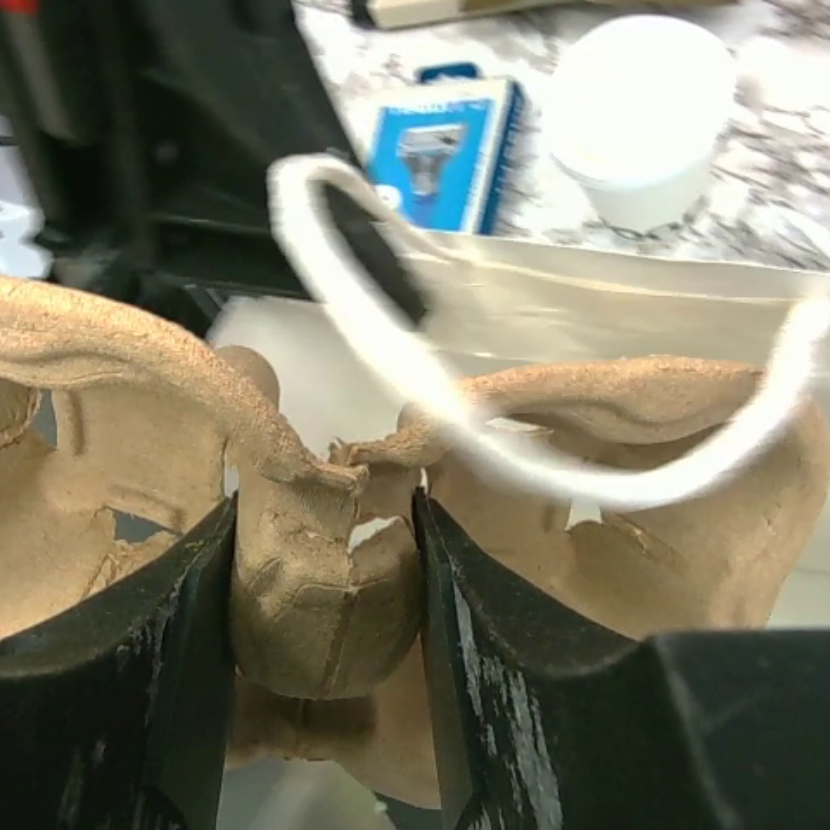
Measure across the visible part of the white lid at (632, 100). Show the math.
True size ≈ 8.6 cm
Edge pixels: (547, 100), (732, 100)
Size in the image = 732 - 547 = 185 px
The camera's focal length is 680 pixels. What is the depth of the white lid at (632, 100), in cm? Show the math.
Distance from the camera = focal length · true size / size in the image = 680 · 8.6 / 185 = 31.6 cm
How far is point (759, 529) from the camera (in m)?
0.134
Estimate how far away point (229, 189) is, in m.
0.177
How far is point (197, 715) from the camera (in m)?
0.096
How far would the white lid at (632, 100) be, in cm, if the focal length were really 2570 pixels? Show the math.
Distance from the camera = focal length · true size / size in the image = 2570 · 8.6 / 185 = 119.5 cm
